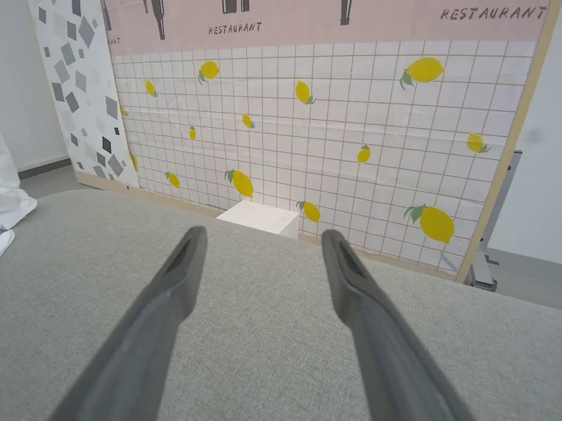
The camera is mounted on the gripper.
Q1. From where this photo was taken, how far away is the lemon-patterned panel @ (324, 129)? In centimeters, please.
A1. It's about 78.8 centimeters away.

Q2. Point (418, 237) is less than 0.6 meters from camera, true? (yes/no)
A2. no

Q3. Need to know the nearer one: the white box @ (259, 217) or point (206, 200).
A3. Pretty sure it's the white box @ (259, 217).

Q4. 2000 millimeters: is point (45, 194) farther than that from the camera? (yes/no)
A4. no

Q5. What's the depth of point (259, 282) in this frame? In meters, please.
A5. About 0.293 meters.

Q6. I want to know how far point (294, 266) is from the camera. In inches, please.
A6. The camera is 12.7 inches from point (294, 266).

